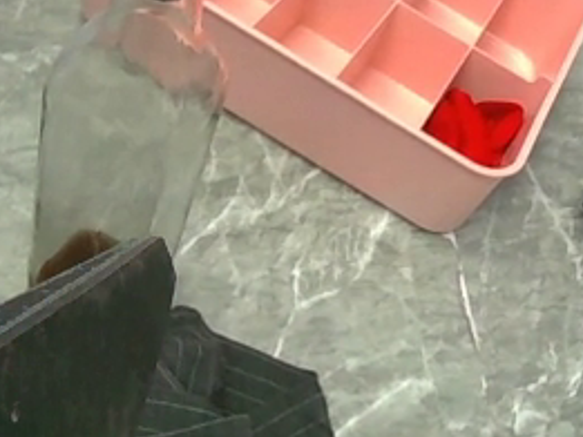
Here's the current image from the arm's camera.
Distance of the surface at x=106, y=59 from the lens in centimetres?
31.5 cm.
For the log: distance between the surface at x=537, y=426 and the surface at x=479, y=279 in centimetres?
10.0 cm.
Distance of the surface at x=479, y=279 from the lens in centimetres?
55.6 cm.
